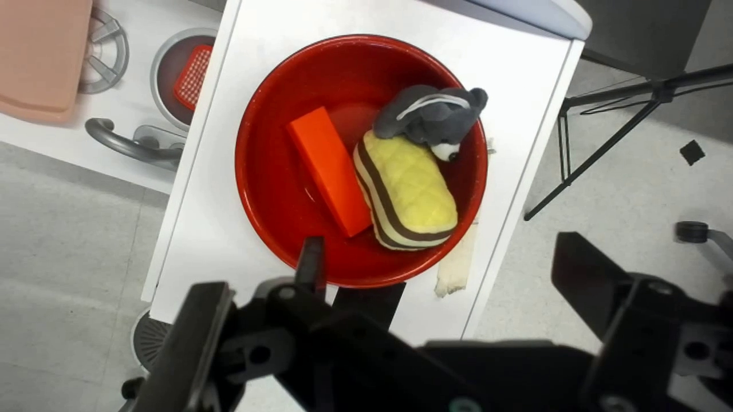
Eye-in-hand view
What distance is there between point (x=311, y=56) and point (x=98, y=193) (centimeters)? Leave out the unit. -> 112.2
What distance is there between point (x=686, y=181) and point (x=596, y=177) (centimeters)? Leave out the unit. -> 28.3
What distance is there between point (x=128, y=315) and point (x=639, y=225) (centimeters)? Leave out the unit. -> 153.0
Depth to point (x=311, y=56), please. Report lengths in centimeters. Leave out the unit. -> 26.0
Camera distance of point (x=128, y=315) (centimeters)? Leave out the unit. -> 119.2
